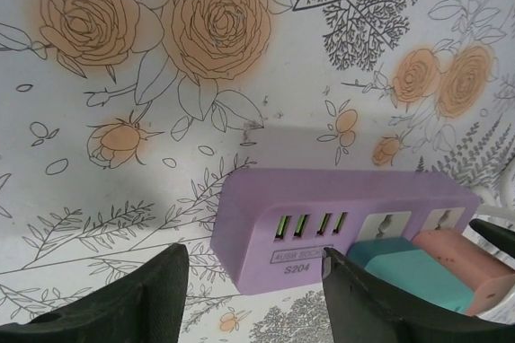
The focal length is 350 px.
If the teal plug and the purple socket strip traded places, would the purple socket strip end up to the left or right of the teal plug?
right
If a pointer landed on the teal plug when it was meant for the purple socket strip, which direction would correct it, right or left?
left
